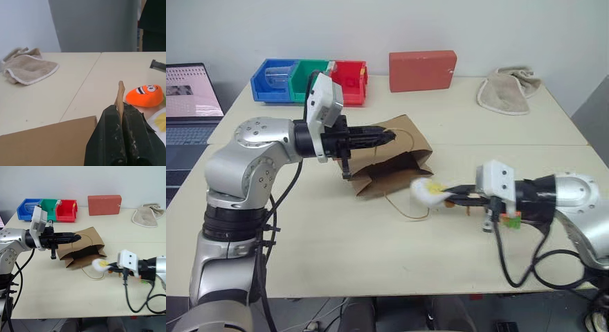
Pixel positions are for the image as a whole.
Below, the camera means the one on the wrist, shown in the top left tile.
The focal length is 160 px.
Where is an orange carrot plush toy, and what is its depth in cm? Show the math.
Position in the image: (144, 95)
Opposite edges: (126, 96), (164, 96)
Apparent size = 164 - 126 = 38 px
Actual size ≈ 9.4 cm
Depth = focal length · actual size / apparent size = 160 · 9.4 / 38 = 39.6 cm
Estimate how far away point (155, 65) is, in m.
0.24
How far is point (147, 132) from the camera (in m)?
0.07
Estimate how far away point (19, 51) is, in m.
0.69
